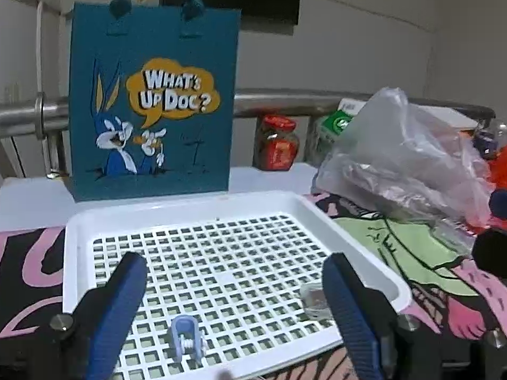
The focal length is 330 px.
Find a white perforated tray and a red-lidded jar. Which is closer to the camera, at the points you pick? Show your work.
White perforated tray: pixel (231, 262), depth ≈ 35.6 cm
Red-lidded jar: pixel (275, 151), depth ≈ 62.7 cm
Comparison: 35.6 < 62.7
Answer: white perforated tray
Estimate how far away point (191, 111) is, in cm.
50.5
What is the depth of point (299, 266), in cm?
35.6
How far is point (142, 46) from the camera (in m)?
0.45
